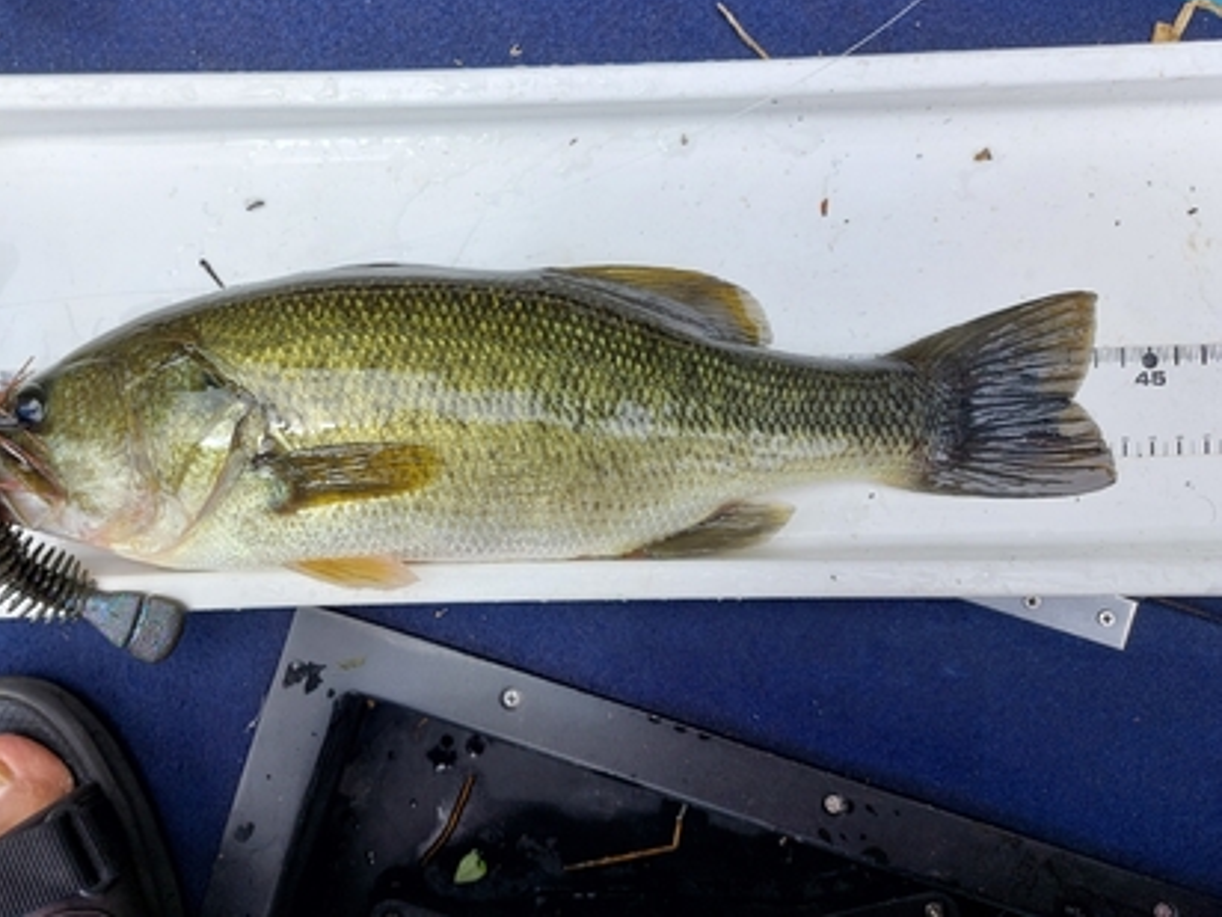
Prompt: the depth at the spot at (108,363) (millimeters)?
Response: 579 millimeters

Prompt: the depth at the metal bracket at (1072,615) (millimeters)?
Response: 707 millimeters

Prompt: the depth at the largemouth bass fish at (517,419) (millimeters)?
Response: 575 millimeters

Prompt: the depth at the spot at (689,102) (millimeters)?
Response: 666 millimeters

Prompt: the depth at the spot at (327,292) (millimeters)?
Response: 580 millimeters

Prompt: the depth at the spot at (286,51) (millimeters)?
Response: 741 millimeters

